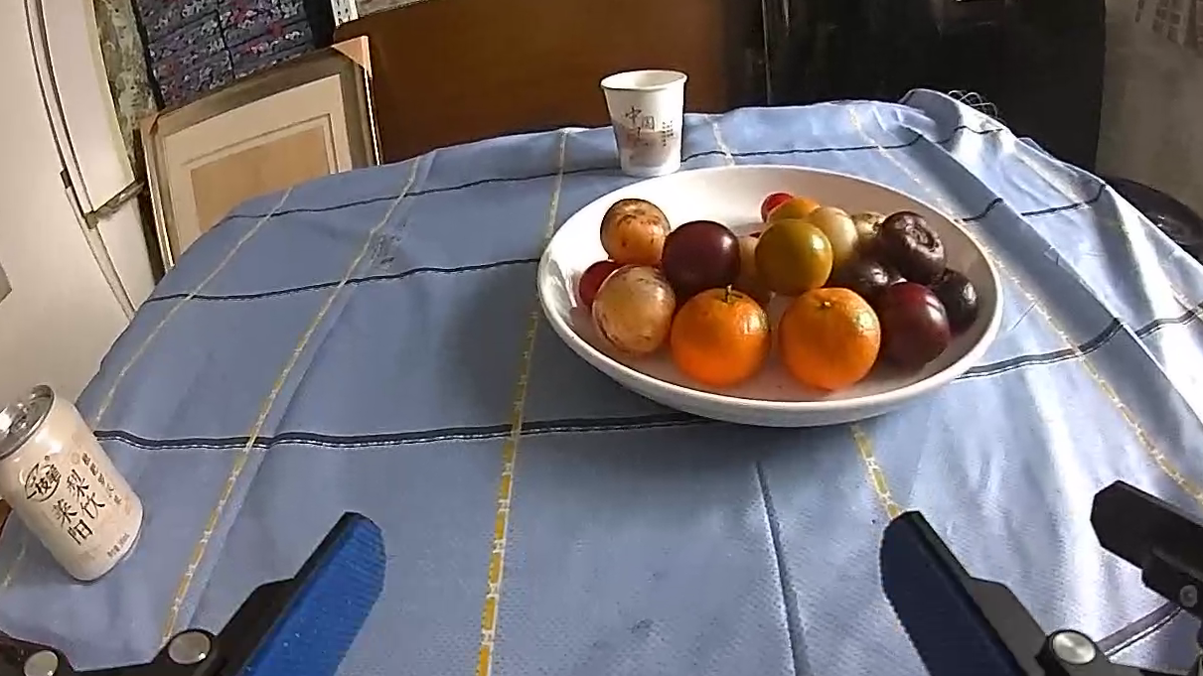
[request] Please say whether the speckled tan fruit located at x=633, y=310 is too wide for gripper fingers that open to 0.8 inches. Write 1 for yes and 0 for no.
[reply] 1
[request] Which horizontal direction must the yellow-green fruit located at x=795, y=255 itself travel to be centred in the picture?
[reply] Left
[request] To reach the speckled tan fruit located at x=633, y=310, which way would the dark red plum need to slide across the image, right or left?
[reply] Left
